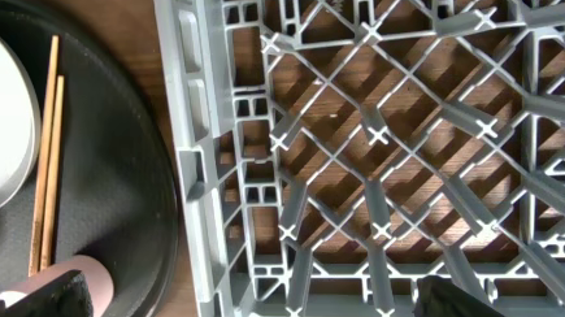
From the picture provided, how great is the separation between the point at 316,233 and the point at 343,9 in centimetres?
17.2

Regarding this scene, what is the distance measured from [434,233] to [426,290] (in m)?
0.25

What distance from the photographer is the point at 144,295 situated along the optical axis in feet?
1.25

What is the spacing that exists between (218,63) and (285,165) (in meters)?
0.10

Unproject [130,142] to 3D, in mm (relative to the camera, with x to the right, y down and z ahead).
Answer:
(-129, -14, 347)

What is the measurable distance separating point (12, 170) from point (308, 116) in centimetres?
27.6

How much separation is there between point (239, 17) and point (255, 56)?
0.03 m

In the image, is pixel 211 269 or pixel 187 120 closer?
pixel 187 120

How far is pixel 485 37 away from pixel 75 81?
31.4 centimetres

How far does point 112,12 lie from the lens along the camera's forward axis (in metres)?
0.33

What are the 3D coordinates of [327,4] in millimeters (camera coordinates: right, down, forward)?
(31, -106, 289)

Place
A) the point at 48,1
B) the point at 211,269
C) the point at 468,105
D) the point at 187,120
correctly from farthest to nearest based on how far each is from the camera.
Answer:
the point at 48,1, the point at 468,105, the point at 211,269, the point at 187,120

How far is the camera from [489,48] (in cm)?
28.8

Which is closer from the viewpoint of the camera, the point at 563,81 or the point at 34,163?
the point at 563,81

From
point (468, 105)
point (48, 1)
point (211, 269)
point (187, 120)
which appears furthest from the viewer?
point (48, 1)

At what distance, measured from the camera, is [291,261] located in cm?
34.5

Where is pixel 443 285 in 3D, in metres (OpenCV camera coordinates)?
(0.032, 0.026, 0.089)

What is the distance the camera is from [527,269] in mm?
314

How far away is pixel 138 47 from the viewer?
0.33m

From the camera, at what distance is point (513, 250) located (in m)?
0.33

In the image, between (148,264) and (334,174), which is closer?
(334,174)

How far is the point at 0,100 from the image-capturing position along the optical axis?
35.2 centimetres

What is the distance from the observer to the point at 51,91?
0.34 meters
